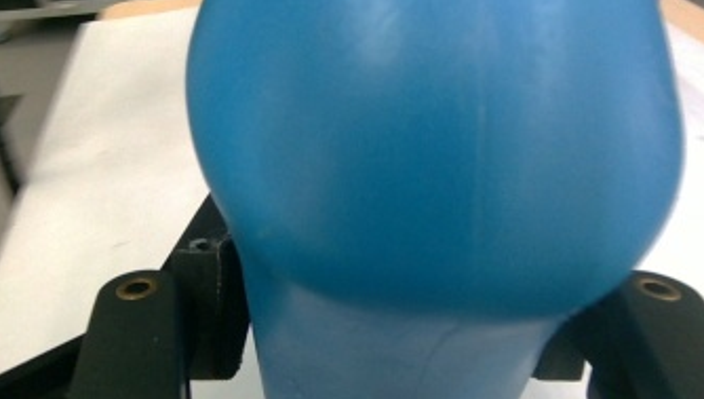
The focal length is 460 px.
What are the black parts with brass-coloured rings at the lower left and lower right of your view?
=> Your gripper's fingers.
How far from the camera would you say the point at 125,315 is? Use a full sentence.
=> The point at 125,315 has a depth from the camera of 6.3 centimeters.
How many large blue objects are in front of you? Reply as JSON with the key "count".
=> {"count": 1}
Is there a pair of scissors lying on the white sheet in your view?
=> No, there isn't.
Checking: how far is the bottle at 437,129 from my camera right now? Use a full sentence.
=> Relative to the camera, the bottle at 437,129 sits at a depth of 4.5 centimeters.
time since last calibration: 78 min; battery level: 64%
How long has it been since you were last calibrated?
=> 78 minutes
